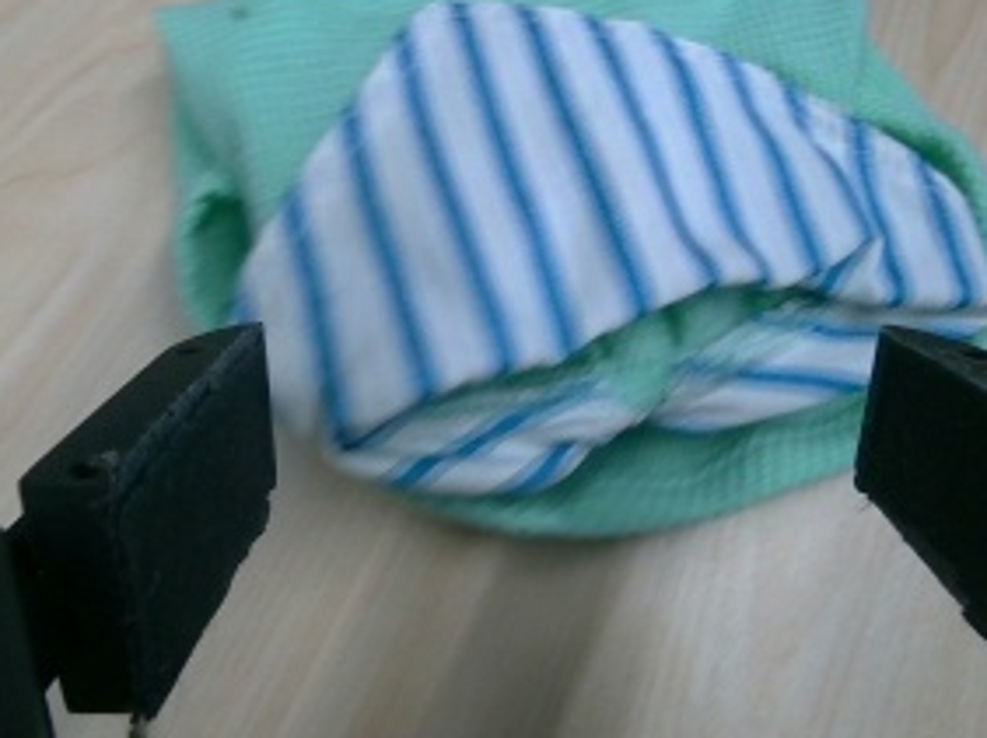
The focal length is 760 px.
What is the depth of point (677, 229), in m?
0.130
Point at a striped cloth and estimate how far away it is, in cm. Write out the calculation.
Location: (575, 176)
Edges: (528, 8), (654, 420)
Size in pixels = sqrt((654 - 528)^2 + (420 - 8)^2) = 431 px
Actual size ≈ 8.3 cm
Distance from the camera = focal length * actual size / size in pixels = 760 * 8.3 / 431 = 14.6 cm
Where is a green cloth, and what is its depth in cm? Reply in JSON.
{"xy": [274, 47], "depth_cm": 14.9}
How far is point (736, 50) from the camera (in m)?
0.164
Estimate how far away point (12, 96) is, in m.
0.173
